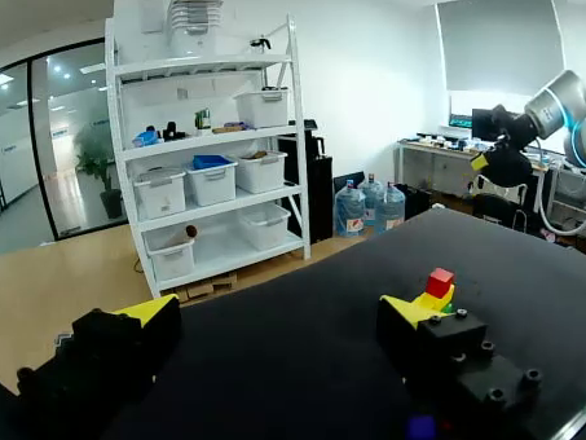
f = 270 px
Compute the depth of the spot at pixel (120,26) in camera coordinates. 1.254 m
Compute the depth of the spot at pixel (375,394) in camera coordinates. 0.303 m
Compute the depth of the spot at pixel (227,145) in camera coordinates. 1.942 m
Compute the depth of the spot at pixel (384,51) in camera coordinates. 2.420 m
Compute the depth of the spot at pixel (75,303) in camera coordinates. 1.456 m
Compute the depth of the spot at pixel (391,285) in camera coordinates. 0.530 m
